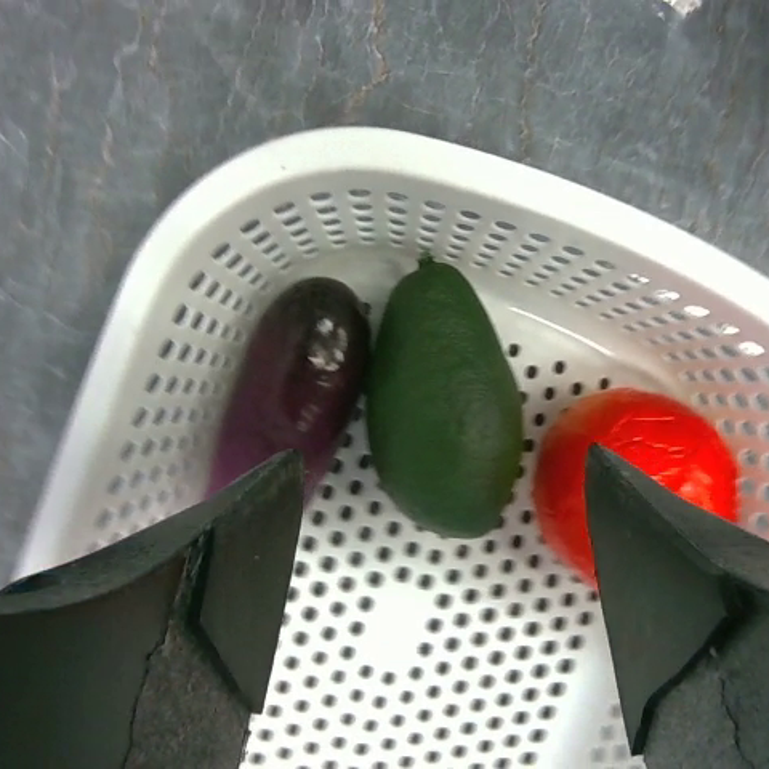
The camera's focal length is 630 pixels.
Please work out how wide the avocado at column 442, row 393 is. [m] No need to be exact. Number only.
0.05
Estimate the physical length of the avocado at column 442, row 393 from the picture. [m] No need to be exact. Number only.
0.10
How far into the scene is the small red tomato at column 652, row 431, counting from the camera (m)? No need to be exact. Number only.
0.22
